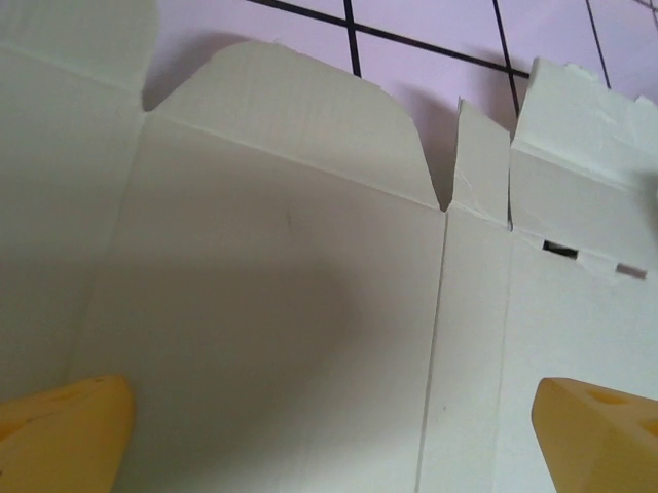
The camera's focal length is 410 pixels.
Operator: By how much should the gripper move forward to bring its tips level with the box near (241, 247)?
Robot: About 4.7 cm
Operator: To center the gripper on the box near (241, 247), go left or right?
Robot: Left
